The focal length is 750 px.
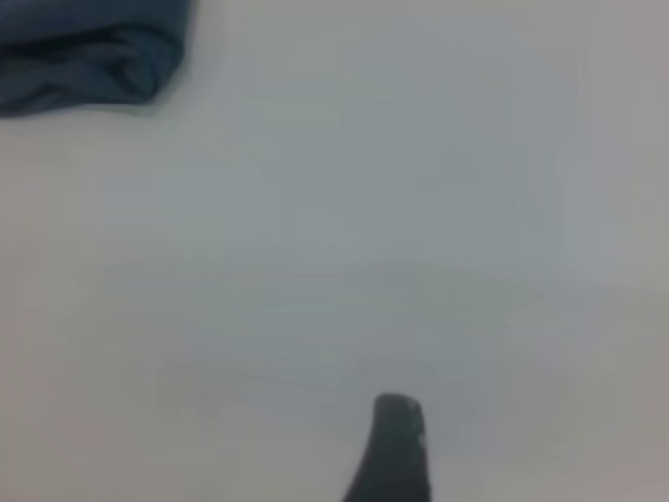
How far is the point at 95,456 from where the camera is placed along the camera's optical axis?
1.330ft

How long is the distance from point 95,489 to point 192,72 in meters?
0.301

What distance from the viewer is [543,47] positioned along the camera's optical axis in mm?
565

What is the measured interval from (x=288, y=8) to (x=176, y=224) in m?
0.214

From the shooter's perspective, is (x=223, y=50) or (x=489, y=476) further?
(x=223, y=50)

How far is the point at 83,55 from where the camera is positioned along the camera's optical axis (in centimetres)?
53.5

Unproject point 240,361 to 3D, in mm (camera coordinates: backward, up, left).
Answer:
(-433, -64, 54)

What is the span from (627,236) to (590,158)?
0.064 meters

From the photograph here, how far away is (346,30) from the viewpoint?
57.6 centimetres

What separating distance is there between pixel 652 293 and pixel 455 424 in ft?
0.485

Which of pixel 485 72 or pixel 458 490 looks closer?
pixel 458 490

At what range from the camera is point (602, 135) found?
0.519m

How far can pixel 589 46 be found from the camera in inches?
22.25

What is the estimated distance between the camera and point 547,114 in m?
0.530

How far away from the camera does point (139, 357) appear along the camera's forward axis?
435mm

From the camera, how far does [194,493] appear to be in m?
0.395

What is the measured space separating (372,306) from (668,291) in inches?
6.97

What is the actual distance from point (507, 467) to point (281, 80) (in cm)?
31.0

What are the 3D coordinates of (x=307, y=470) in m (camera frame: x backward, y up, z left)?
(-0.400, -0.116, 0.014)

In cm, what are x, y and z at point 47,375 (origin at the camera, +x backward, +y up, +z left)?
(-43.0, -7.0, 16.3)
